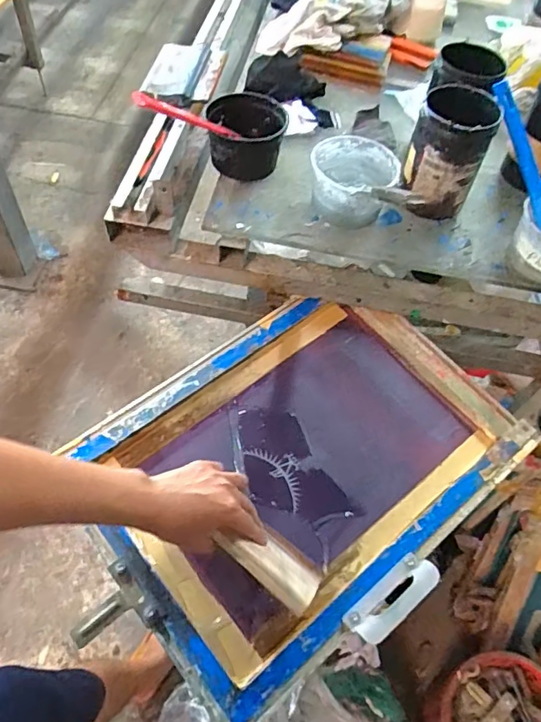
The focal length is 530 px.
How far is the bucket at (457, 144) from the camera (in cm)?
77.5
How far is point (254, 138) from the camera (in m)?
0.809
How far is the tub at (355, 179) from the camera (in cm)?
79.7
